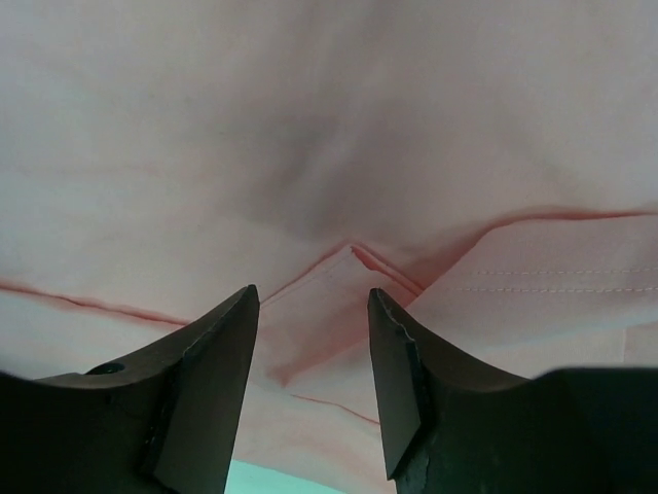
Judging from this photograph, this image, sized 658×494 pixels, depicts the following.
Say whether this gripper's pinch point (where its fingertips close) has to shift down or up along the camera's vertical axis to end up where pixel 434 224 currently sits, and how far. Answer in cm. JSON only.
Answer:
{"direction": "up", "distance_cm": 2.8}

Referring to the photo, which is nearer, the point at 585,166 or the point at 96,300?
the point at 585,166

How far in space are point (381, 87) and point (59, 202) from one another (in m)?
0.16

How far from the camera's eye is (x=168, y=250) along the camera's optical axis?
0.19 meters

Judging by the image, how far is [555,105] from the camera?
0.427 feet

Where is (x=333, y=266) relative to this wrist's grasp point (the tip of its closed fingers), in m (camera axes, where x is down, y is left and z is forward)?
(-0.011, -0.008, 0.030)

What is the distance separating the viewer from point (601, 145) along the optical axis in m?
0.13

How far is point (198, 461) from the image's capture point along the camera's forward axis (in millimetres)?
82

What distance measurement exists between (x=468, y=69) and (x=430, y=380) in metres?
0.10

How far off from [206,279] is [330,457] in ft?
0.47

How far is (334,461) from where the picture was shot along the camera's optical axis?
257mm

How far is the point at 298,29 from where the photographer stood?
0.436ft

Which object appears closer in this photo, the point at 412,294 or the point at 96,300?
the point at 412,294

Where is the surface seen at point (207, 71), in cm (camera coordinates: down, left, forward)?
(-6.6, 4.5, 14.6)

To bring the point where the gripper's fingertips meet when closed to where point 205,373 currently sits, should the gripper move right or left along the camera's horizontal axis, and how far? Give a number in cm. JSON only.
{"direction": "left", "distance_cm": 2.0}

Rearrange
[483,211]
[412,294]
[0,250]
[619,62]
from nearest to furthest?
[619,62], [483,211], [412,294], [0,250]

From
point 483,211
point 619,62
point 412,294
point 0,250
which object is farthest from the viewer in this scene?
point 0,250

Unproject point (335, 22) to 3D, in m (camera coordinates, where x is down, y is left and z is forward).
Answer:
(-0.075, -0.002, 0.130)

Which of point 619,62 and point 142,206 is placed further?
point 142,206

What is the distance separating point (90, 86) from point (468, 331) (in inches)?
7.21

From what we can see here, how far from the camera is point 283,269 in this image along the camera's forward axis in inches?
7.32

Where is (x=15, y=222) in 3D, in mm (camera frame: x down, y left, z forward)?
(-16, 160, 204)

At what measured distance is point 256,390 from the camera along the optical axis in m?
0.23

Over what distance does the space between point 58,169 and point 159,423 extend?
0.548ft

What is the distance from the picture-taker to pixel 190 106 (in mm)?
154

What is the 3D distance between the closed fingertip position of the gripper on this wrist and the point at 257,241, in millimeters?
46

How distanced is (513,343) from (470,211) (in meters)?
0.07
